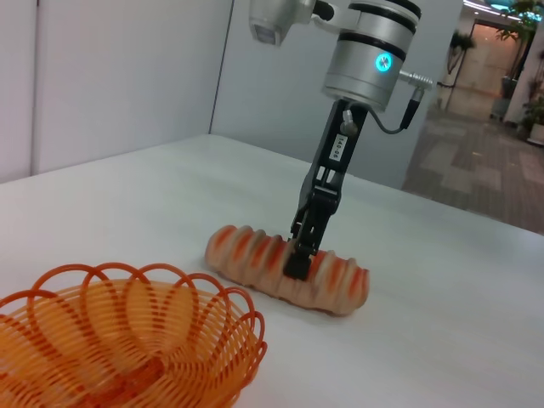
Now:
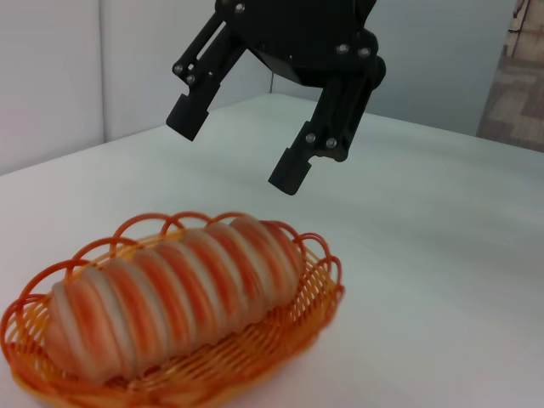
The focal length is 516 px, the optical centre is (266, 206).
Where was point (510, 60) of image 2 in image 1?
[443, 113]
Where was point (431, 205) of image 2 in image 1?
[353, 257]
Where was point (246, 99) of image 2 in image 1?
[184, 137]
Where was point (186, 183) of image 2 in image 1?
[112, 224]
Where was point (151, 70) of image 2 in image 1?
[86, 106]
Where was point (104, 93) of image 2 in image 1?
[34, 126]
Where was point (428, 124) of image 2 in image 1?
[359, 174]
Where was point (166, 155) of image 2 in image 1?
[94, 193]
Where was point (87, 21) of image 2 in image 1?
[21, 55]
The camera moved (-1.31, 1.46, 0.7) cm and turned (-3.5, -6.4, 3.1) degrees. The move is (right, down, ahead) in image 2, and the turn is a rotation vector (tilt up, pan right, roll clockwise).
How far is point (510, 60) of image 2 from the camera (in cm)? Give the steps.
In image 1: (443, 113)
Lens distortion: small
Without the rotation = (443, 113) rotated by (3.5, 6.4, -3.1) degrees = (507, 63)
Disparity in x = 507 − 510 = -3 px, too small to triangulate
Estimated depth ≈ 370.1 cm
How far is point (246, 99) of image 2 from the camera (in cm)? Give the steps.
In image 1: (184, 137)
Lens distortion: small
Without the rotation = (184, 137) rotated by (3.5, 6.4, -3.1) degrees = (237, 109)
Disparity in y = 109 − 99 = 10 px
Pixels from centre = 109 − 206 = -97 px
Depth = (focal length × move down − pixels from centre × move ahead) ÷ disparity = (516 × 1.46 − (-97) × 0.7) ÷ 10 = (753.36 − (-67.9)) ÷ 10 = 821.26 ÷ 10 = 82.1 cm
